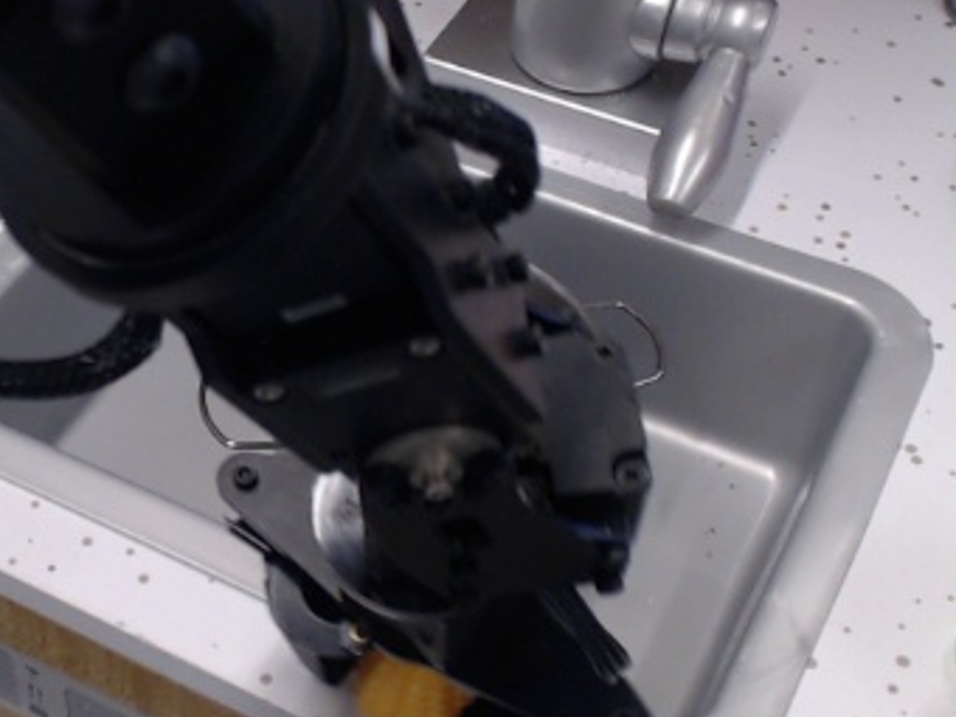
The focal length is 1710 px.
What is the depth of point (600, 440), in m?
0.278
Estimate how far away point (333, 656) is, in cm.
40.5
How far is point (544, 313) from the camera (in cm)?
29.4
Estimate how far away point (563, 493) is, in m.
0.274
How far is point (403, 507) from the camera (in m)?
0.250
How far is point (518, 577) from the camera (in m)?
0.283
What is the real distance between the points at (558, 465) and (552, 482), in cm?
0.3
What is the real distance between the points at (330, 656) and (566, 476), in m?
0.141
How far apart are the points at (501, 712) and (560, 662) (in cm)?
1.9
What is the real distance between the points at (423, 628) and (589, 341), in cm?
7.3
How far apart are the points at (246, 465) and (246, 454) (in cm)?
0.3
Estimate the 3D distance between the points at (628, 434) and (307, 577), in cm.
10.9
